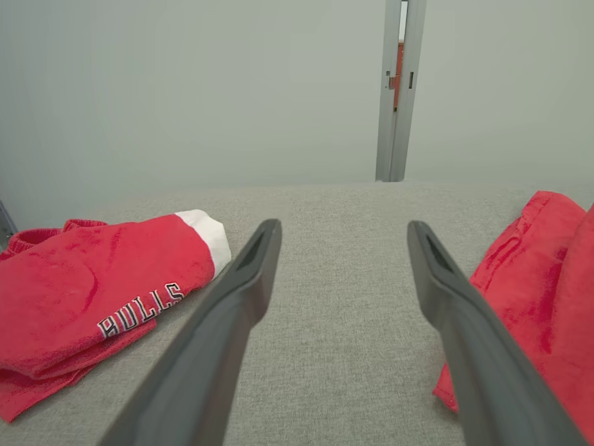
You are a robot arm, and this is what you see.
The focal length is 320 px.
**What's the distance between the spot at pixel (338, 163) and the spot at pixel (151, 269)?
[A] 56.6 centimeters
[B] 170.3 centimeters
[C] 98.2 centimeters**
A

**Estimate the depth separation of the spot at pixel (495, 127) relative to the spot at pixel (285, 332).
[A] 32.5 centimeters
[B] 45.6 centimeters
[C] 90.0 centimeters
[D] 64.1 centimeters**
B

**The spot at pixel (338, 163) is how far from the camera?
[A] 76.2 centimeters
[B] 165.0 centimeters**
A

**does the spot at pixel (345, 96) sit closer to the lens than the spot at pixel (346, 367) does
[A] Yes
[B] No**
B

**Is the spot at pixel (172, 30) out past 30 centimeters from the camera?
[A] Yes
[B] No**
A

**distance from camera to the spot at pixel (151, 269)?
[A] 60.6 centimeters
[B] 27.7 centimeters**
B

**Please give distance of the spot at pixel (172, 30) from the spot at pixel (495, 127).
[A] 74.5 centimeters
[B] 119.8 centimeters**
A

